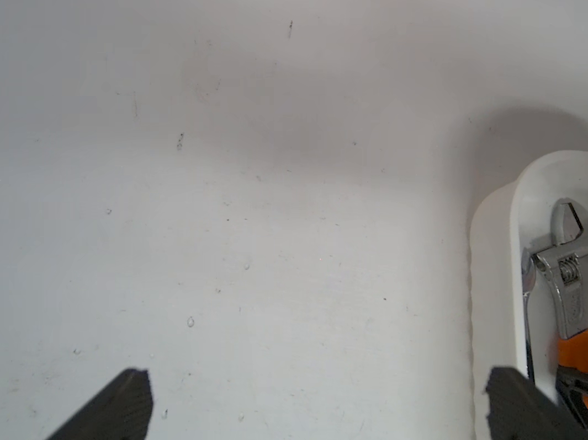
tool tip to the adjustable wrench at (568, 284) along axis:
14.8 cm.
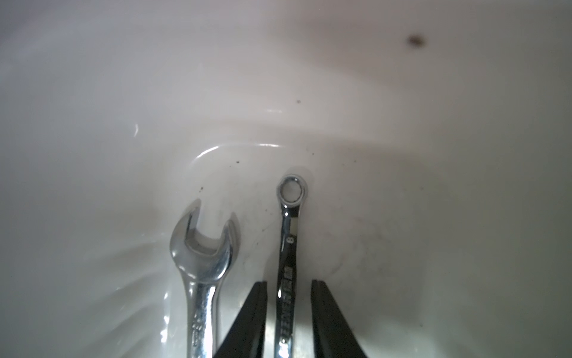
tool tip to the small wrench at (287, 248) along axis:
0.8 cm.
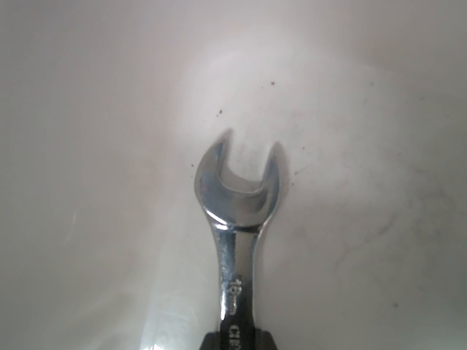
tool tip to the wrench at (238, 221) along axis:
1.8 cm.
